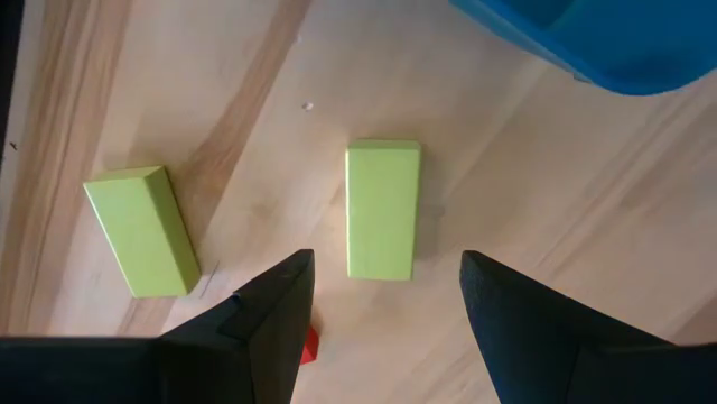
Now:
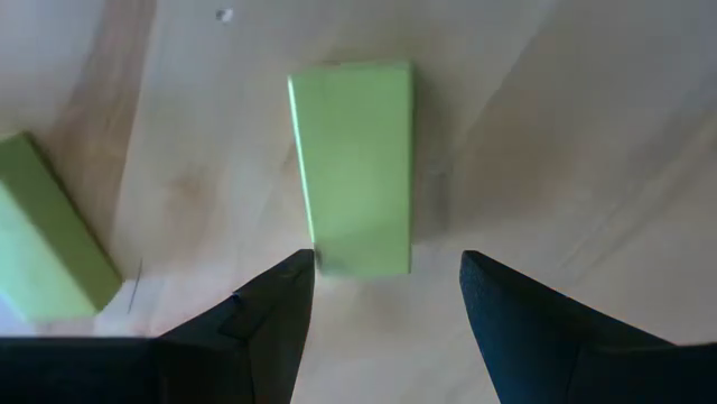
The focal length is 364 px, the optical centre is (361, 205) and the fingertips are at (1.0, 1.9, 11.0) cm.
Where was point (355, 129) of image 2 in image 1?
[385, 182]
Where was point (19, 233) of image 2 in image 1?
[153, 234]
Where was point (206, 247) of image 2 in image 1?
[267, 254]
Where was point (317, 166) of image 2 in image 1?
[356, 207]
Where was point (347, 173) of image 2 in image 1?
[377, 209]
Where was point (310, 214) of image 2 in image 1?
[348, 238]
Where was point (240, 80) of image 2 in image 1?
[311, 145]
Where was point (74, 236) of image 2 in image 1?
[181, 239]
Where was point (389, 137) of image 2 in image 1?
[406, 188]
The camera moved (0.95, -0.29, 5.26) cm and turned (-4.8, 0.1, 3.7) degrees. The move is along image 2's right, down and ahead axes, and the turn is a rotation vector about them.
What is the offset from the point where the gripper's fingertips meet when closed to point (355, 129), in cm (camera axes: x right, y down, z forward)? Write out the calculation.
In image 1: (385, 182)
Lens distortion: small
With the camera's turn undone = (385, 182) rotated by (4.8, -0.1, -3.7) degrees = (382, 150)
Parallax in x = 382 - 355 = 27 px
Pixels from centre = 382 - 361 = 21 px
Depth = (focal length * move right - pixels from centre * move ahead) / parallax = (364 * 0.95 - 21 * 5.26) / 27 = (345.8 - 110.46) / 27 = 235.34 / 27 = 8.7 cm
Right of the camera = (x - centre x) * depth / focal length = (355 - 361) * 8.7 / 364 = -0.1 cm
Down from the camera = (y - centre y) * depth / focal length = (129 - 205) * 8.7 / 364 = -1.8 cm
Offset = (right, down, depth) - fingertips = (-0.1, -1.8, 8.7) - (1.0, 1.9, 11.0) = (-1.1, -3.7, -2.3) cm
Is that point where the fingertips would close? no
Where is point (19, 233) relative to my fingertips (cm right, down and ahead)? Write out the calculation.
In image 1: (153, 234)
Lens distortion: small
With the camera's turn undone = (153, 234) rotated by (4.8, -0.1, -3.7) degrees = (154, 217)
Parallax in x = 154 - 19 = 135 px
Pixels from centre = 154 - 361 = -207 px
Depth = (focal length * move right - pixels from centre * move ahead) / parallax = (364 * 0.95 - (-207) * 5.26) / 135 = (345.8 - (-1088.82)) / 135 = 1434.62 / 135 = 10.6 cm
Right of the camera = (x - centre x) * depth / focal length = (19 - 361) * 10.6 / 364 = -10.0 cm
Down from the camera = (y - centre y) * depth / focal length = (233 - 205) * 10.6 / 364 = 0.8 cm
Offset = (right, down, depth) - fingertips = (-10.0, 0.8, 10.6) - (1.0, 1.9, 11.0) = (-11.0, -1.1, -0.4) cm
Is that point where the fingertips would close? no
